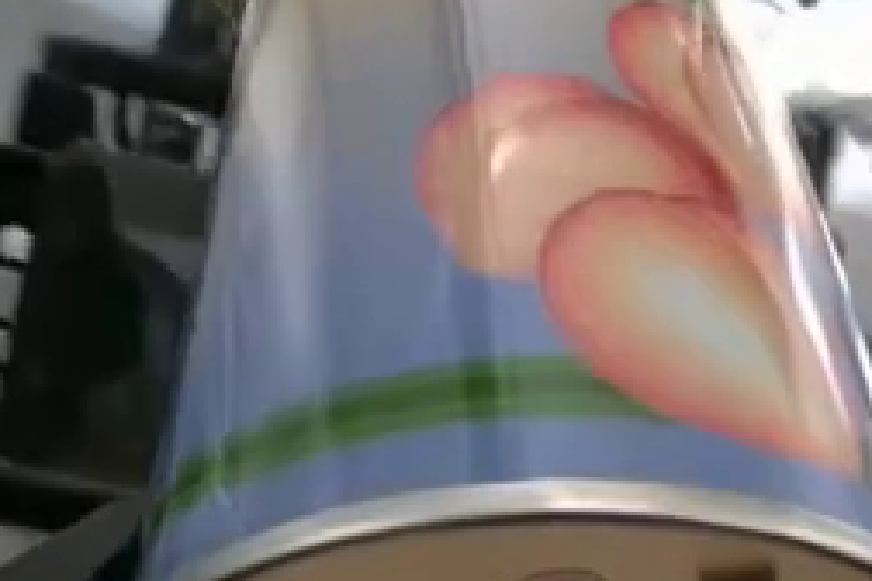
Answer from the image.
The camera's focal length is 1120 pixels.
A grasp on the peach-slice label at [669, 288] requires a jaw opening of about 2.3 cm.
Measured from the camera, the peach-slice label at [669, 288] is 8.3 cm away.
